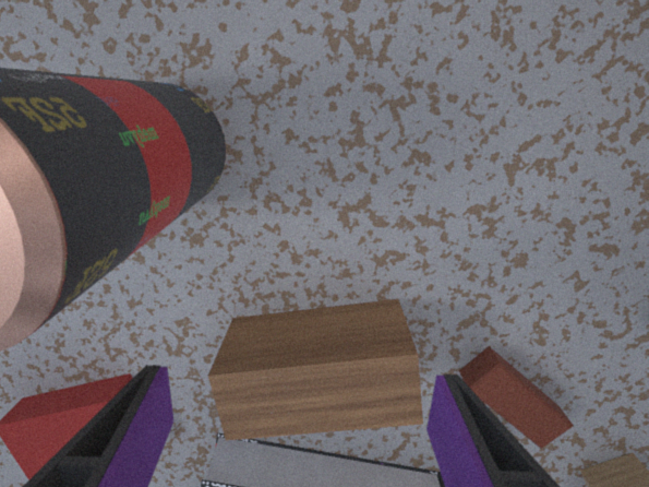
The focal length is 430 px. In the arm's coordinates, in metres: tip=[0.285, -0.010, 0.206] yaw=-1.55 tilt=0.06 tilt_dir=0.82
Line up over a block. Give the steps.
Block: pixel (317, 371)
Where the gripper would land: (314, 247)
Offset right in the picture ≈ 0.004 m
Offset up in the picture ≈ -0.035 m
Picture right, in the arm's axes = (cos(yaw), sin(yaw)) = (cos(-1.55), sin(-1.55)) = (0.021, -1.000)
Picture up, in the arm's axes = (-sin(yaw), cos(yaw)) = (1.000, 0.021)
Move = offset right × picture right + offset up × picture up = 0.004 × (0.021, -1.000) + (-0.035) × (1.000, 0.021) = (-0.035, -0.005) m
New position = tip + move = (0.285, -0.010) + (-0.035, -0.005) = (0.250, -0.015) m
Length of the move = √((-0.035)² + (-0.005)²) = 0.035 m
Lined up before the move (within 0.02 m)? 0.035 ≥ 0.02, so no
